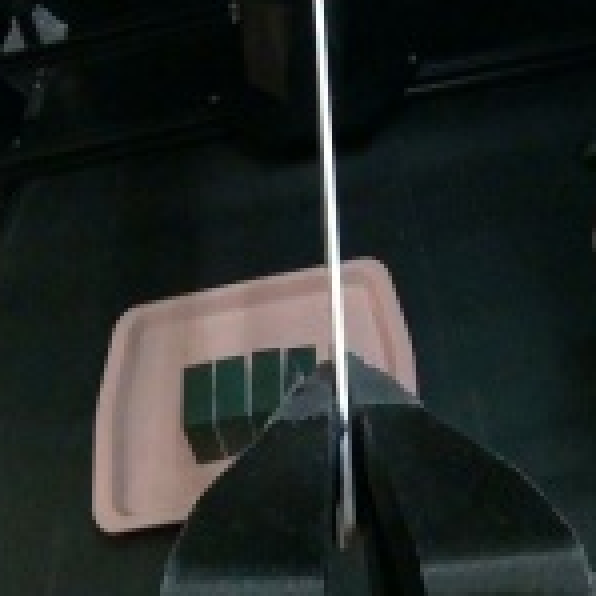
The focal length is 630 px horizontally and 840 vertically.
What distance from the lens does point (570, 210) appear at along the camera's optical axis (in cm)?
50.7

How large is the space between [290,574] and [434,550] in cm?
1.7

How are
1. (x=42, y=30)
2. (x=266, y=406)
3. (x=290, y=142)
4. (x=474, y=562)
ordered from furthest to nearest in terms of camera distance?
(x=42, y=30), (x=290, y=142), (x=266, y=406), (x=474, y=562)

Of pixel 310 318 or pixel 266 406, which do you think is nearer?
pixel 266 406

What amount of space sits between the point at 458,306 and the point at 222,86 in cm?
33.0

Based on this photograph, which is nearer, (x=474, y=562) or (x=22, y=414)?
(x=474, y=562)

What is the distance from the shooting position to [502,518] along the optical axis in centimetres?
7.9

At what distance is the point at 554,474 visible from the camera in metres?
0.380

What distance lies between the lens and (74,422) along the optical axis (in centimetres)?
45.5

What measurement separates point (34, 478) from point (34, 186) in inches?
11.02

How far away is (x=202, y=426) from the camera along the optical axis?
0.391 metres

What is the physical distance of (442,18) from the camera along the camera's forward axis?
0.671 m

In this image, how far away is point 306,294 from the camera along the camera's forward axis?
48.9cm

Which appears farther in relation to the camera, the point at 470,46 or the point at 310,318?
the point at 470,46

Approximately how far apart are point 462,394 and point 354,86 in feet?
0.840

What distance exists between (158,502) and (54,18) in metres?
0.473

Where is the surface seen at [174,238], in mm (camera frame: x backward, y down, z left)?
(-557, -39, 109)

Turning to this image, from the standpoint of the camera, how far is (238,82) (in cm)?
64.9

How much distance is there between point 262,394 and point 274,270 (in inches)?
5.37

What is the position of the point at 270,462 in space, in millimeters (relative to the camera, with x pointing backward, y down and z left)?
(-97, 19, 4)

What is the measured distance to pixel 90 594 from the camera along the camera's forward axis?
37.8cm

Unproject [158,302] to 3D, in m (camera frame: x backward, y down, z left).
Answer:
(-0.497, 0.003, 0.110)

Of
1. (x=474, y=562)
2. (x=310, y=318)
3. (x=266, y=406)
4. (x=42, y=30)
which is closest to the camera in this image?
(x=474, y=562)
